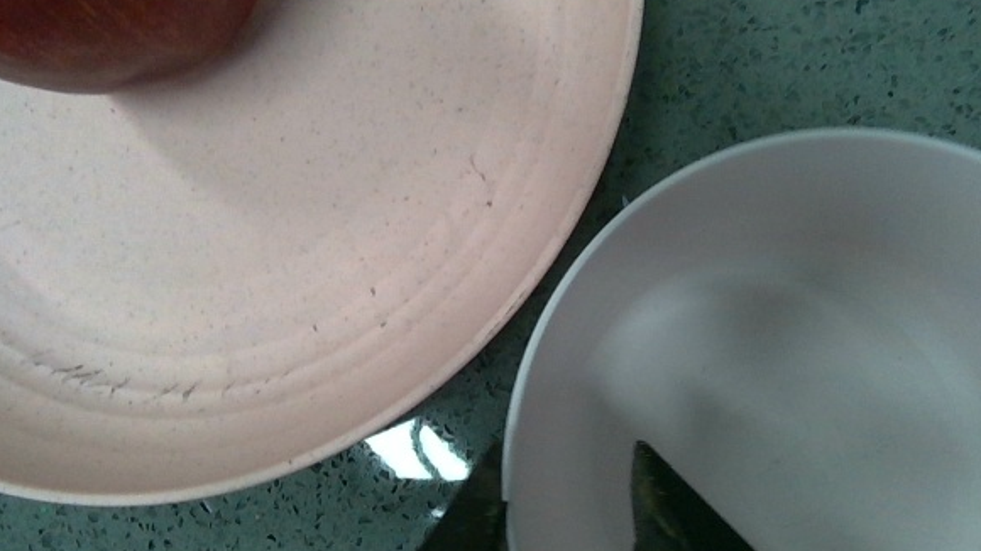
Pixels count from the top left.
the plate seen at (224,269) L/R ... left
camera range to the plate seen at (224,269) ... 16.2 centimeters
